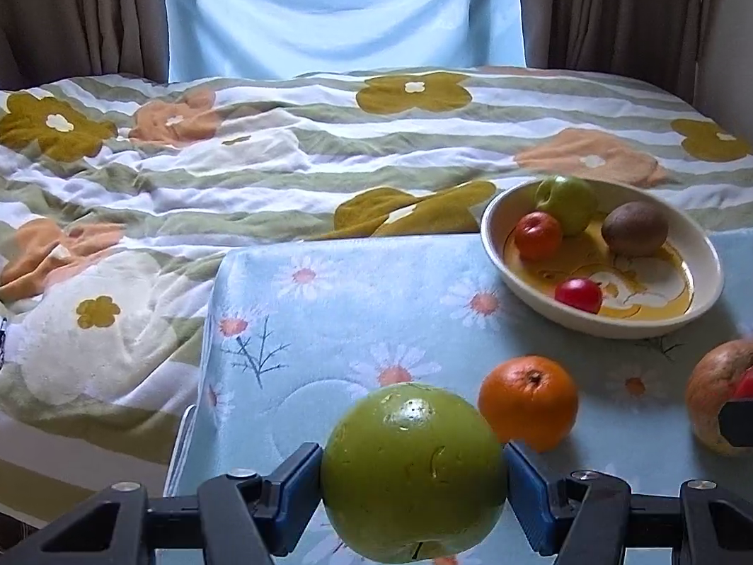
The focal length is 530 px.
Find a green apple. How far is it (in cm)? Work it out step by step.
Location: (413, 470)
Opposite edges: (322, 488), (502, 455)
Apparent size = sqrt((502 - 322)^2 + (488 - 455)^2) = 183 px
Actual size: about 4.6 cm
Depth = focal length * actual size / apparent size = 530 * 4.6 / 183 = 13.3 cm
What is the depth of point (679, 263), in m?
0.409
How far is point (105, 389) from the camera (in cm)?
58.1
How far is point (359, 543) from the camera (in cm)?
12.8
